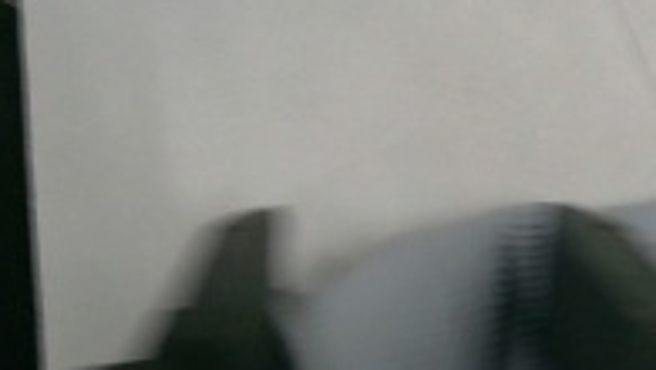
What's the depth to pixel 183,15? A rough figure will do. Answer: 136 mm
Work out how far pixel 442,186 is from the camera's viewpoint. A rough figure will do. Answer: 123 mm
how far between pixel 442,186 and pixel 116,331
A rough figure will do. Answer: 57 mm
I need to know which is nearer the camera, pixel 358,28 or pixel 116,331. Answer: pixel 116,331
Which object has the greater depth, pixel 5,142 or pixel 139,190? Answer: pixel 5,142
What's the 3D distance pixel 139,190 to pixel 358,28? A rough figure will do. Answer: 49 mm
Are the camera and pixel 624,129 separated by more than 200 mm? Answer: no
